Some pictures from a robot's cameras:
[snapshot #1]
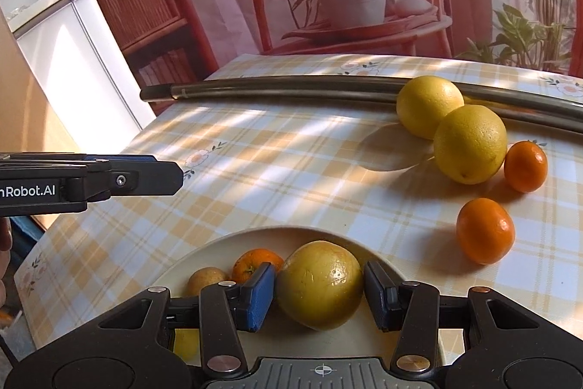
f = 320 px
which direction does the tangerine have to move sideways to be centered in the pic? left
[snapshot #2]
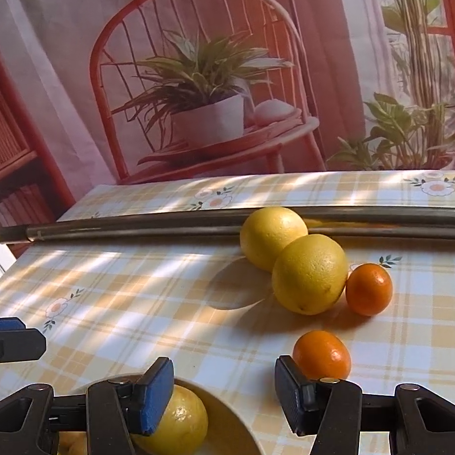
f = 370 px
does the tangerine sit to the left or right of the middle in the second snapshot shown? right
